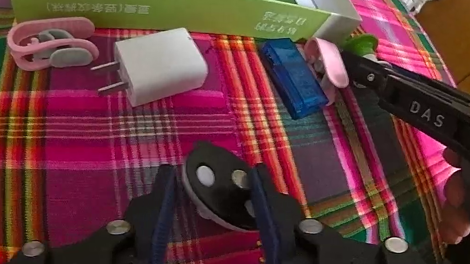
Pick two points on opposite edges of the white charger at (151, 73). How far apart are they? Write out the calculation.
Real size ≈ 3.3 cm
Opposite edges: (140, 36), (159, 99)
Size in the image = sqrt((159 - 140)^2 + (99 - 36)^2) = 66 px
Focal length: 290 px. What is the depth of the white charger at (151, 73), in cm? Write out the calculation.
Depth = focal length * real size / size in the image = 290 * 3.3 / 66 = 14.5 cm
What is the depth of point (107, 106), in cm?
13.6
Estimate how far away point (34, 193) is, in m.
0.103
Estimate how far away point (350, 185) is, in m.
0.156
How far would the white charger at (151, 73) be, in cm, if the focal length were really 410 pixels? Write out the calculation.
Depth = focal length * real size / size in the image = 410 * 3.3 / 66 = 20.5 cm
